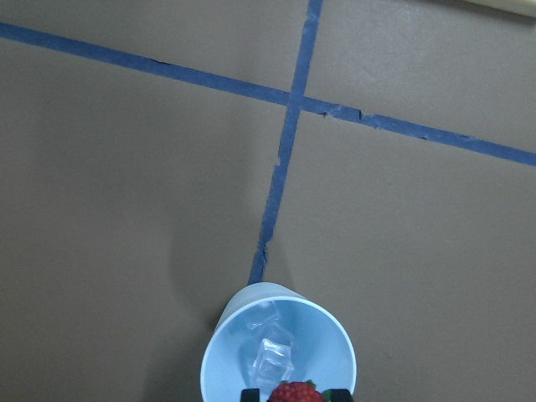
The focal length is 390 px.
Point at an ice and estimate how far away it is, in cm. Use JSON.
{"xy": [272, 364], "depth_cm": 26.3}
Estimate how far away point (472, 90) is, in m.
0.287
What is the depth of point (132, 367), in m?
0.263
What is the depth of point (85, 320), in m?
0.260
